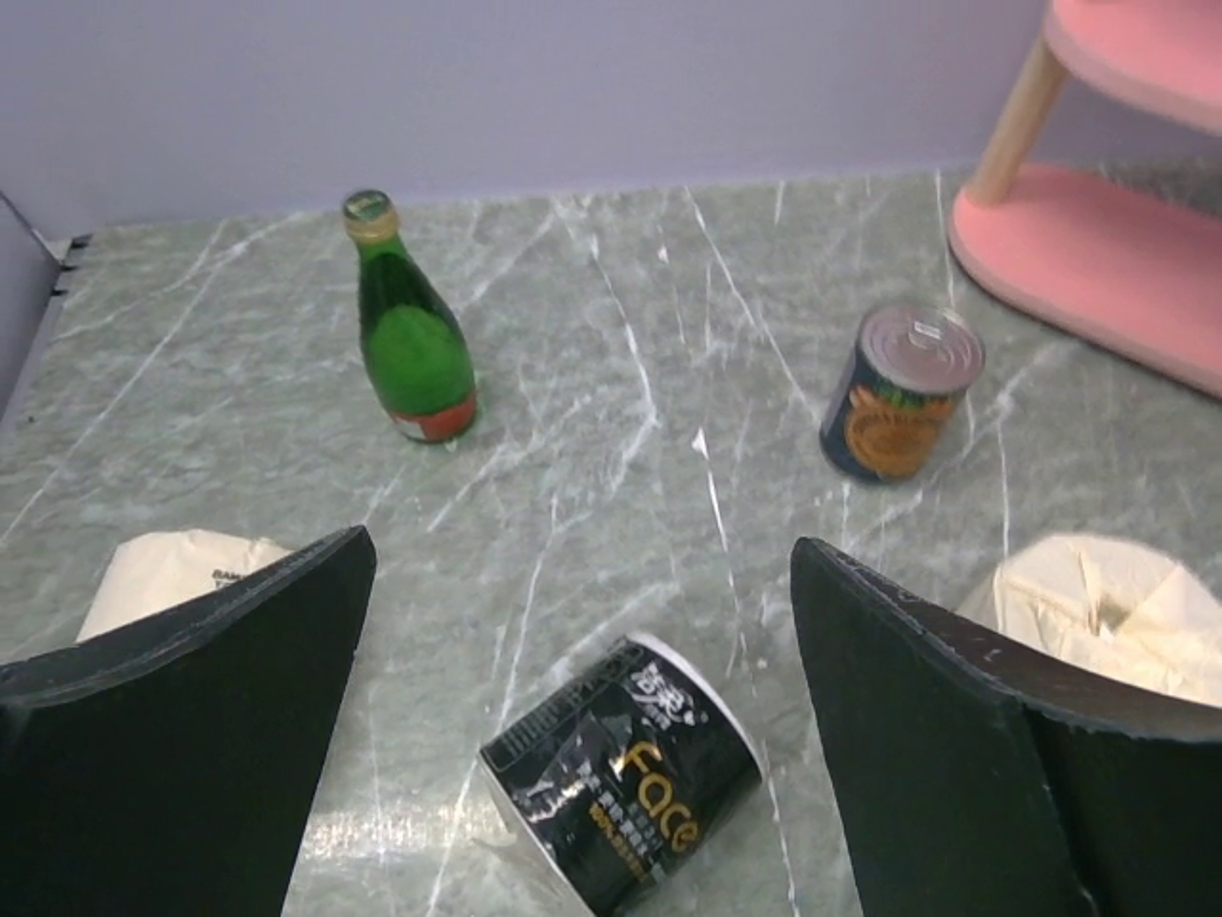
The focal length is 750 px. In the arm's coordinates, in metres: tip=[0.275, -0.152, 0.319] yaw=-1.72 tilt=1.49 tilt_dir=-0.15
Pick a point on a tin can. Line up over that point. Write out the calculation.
Tin can: at (913, 363)
Going straight down, the gripper lands at: (580, 780)
Offset right in the image ≈ 0.188 m
Offset up in the image ≈ 0.228 m
Image right, in the arm's axes = (cos(yaw), sin(yaw)) = (cos(-1.72), sin(-1.72)) = (-0.149, -0.989)
Image up, in the arm's axes = (-sin(yaw), cos(yaw)) = (0.989, -0.149)
Move = offset right * image right + offset up * image up = 0.188 * (-0.149, -0.989) + 0.228 * (0.989, -0.149) = (0.197, -0.220) m
New position = tip + move = (0.275, -0.152) + (0.197, -0.220) = (0.472, -0.372) m
Length of the move = sqrt(0.197^2 + (-0.220)^2) = 0.295 m
Already lined up (within 0.02 m)? 0.295 >= 0.02, so no
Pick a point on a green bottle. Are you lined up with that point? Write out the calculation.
Green bottle: at (413, 344)
Going straight down, the gripper lands at: (580, 780)
Offset right in the image ≈ -0.109 m
Offset up in the image ≈ 0.248 m
Image right, in the arm's axes = (cos(yaw), sin(yaw)) = (cos(-1.72), sin(-1.72)) = (-0.149, -0.989)
Image up, in the arm's axes = (-sin(yaw), cos(yaw)) = (0.989, -0.149)
Move = offset right * image right + offset up * image up = -0.109 * (-0.149, -0.989) + 0.248 * (0.989, -0.149) = (0.262, 0.071) m
New position = tip + move = (0.275, -0.152) + (0.262, 0.071) = (0.537, -0.081) m
Length of the move = sqrt(0.262^2 + 0.071^2) = 0.271 m
Lined up (within 0.02 m)? 0.271 >= 0.02, so no
